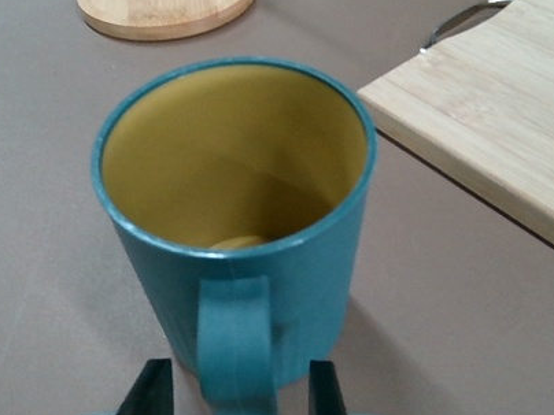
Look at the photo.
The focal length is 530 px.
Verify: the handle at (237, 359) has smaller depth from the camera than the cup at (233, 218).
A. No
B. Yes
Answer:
B. Yes
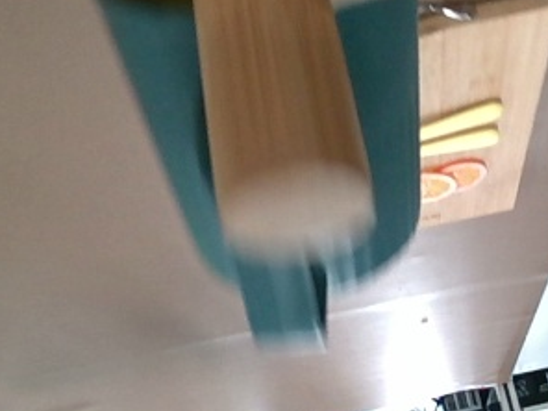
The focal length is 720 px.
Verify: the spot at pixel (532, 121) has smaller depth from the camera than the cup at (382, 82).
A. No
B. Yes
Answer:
A. No
